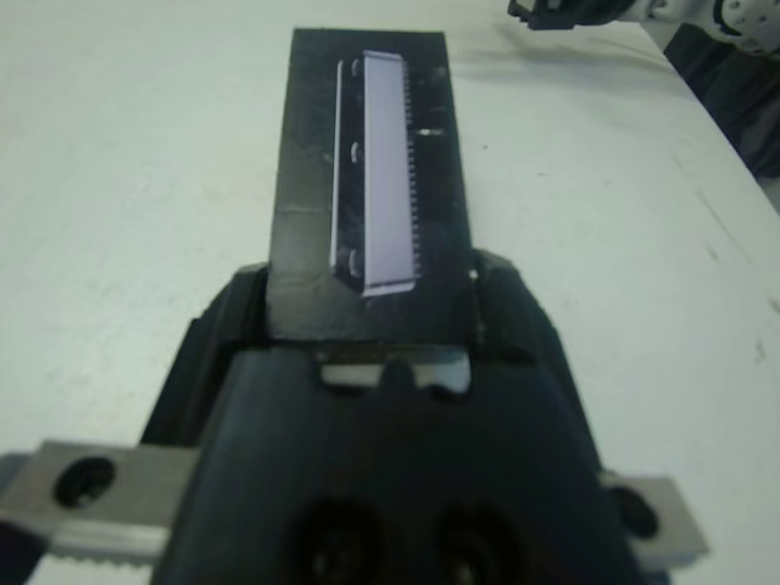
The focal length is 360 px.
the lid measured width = 5.4 centimetres.
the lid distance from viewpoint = 10.5 centimetres.
